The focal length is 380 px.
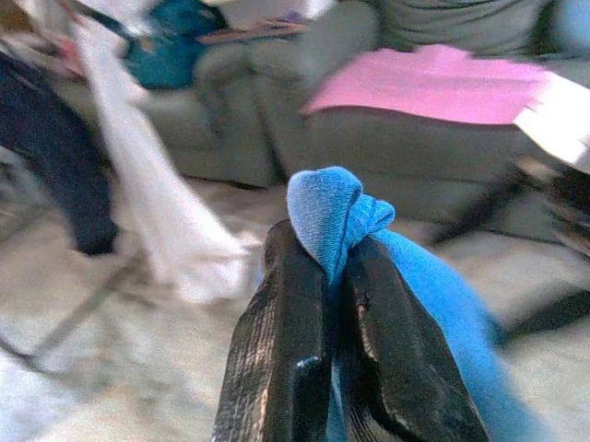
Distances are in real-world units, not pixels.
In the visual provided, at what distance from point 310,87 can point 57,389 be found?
40.57 inches

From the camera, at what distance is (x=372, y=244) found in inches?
3.12

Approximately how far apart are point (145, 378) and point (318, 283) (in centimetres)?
102.8

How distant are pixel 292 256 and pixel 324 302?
12 millimetres

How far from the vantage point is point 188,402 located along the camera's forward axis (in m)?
0.88

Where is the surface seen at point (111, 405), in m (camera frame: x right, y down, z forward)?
(-0.455, 0.450, 0.900)

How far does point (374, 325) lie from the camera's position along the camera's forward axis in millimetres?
62

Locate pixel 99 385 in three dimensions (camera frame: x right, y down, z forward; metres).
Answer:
(-0.506, 0.418, 0.941)

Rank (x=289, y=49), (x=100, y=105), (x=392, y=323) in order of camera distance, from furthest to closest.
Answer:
(x=289, y=49)
(x=100, y=105)
(x=392, y=323)

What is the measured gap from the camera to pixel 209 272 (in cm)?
93.3

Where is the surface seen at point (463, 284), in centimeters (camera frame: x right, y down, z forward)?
(5.3, 2.1, 11.9)

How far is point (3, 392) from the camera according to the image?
96.8 centimetres

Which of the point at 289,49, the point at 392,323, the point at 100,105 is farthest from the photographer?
the point at 289,49

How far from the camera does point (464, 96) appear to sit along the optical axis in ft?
2.99

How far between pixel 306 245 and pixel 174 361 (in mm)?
1008

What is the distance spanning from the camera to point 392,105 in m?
0.91

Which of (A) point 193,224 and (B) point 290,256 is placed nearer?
(B) point 290,256

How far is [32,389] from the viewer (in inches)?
37.85

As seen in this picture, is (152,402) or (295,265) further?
(152,402)

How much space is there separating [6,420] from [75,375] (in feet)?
0.54

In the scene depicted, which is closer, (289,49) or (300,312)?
(300,312)

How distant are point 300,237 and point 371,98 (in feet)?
3.08

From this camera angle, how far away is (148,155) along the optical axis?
2.723 feet
